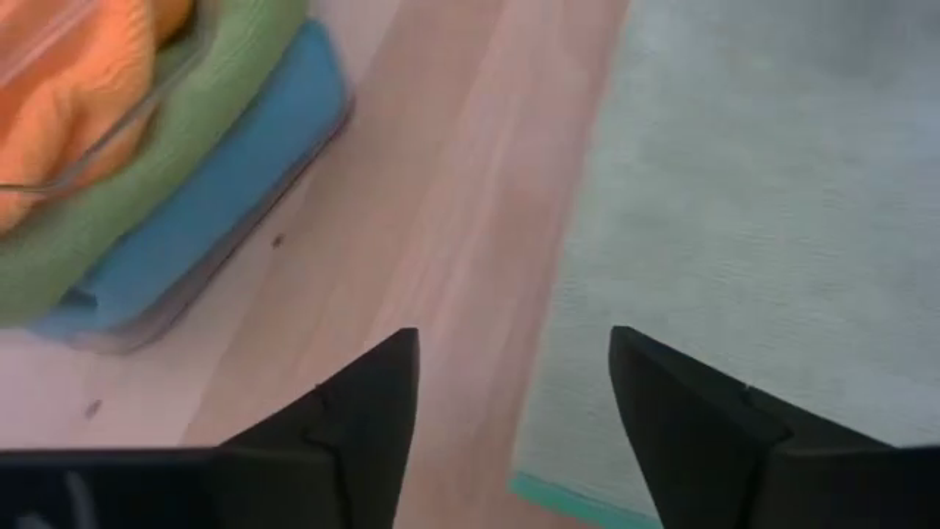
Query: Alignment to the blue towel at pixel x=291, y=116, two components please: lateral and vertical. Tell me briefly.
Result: Shift 76 millimeters left and 49 millimeters up.
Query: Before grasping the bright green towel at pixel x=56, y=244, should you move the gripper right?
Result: No.
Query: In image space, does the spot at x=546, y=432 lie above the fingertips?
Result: No.
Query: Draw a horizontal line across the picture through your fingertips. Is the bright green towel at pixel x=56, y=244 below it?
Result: No.
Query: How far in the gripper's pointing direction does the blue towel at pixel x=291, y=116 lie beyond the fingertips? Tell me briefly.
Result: I'd say 81 millimeters.
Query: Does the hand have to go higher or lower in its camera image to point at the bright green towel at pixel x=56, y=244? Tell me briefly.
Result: Up from the camera's view.
